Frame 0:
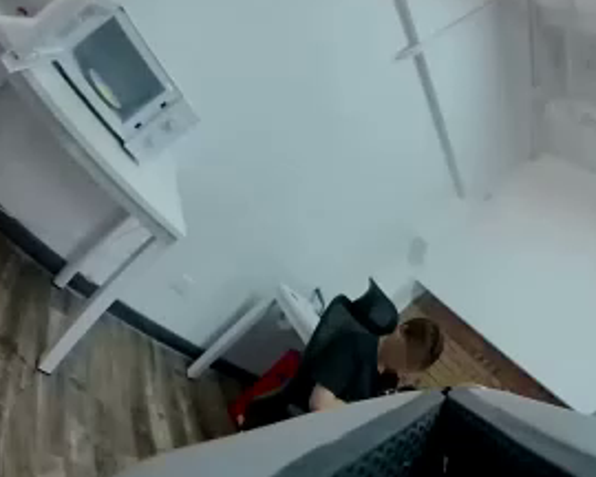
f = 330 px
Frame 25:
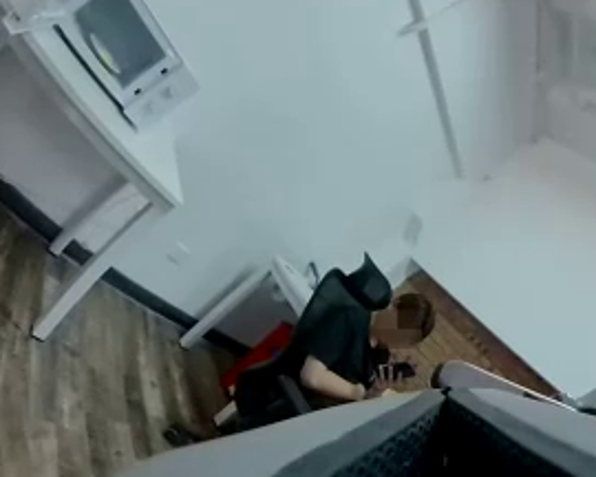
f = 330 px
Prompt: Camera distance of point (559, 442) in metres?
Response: 0.05

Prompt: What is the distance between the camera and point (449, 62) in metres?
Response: 1.77

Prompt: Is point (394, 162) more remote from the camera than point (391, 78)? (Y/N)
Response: Y

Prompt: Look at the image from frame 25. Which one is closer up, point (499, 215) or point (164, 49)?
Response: point (164, 49)

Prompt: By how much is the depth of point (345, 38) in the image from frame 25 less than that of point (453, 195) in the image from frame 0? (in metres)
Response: 0.88

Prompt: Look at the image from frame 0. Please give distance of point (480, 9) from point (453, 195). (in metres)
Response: 1.42

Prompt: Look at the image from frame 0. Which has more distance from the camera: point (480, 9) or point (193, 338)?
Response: point (193, 338)

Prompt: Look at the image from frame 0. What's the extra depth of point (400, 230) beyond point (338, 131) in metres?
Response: 0.58

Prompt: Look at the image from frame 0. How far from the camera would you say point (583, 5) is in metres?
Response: 1.33

